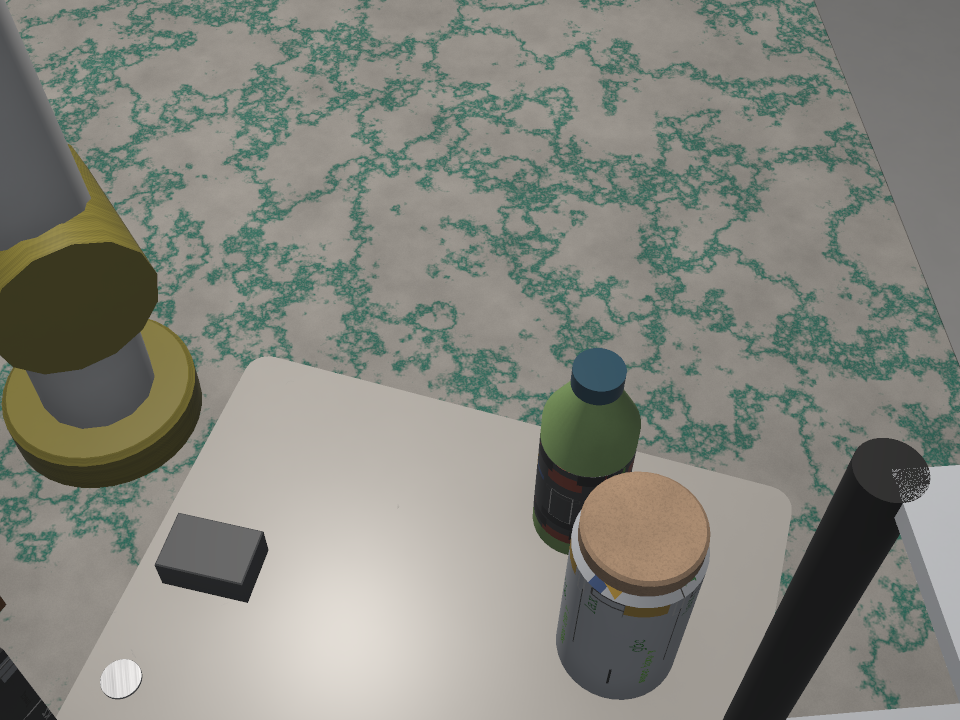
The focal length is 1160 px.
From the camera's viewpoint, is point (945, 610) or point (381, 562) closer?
point (945, 610)

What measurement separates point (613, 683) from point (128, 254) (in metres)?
0.367

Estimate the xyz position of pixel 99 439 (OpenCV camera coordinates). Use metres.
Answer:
(-0.249, 0.052, 0.756)

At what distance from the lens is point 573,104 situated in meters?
1.018

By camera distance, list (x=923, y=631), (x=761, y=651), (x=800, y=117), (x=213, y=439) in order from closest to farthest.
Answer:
(x=761, y=651)
(x=923, y=631)
(x=213, y=439)
(x=800, y=117)

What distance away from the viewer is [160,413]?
0.769m

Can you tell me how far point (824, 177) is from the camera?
0.965m

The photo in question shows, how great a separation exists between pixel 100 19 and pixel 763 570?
782mm

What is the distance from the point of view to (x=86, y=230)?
63.3 centimetres

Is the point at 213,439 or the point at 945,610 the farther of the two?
the point at 213,439

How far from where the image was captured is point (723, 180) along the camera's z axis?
962 millimetres

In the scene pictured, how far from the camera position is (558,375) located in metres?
0.836

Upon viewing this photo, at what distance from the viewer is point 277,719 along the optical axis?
26.66 inches

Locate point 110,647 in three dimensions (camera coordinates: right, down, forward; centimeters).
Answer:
(-22.5, 17.5, 70.3)

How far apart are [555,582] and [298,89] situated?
52.4cm

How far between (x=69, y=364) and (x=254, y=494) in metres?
0.155

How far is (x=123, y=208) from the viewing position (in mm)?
933
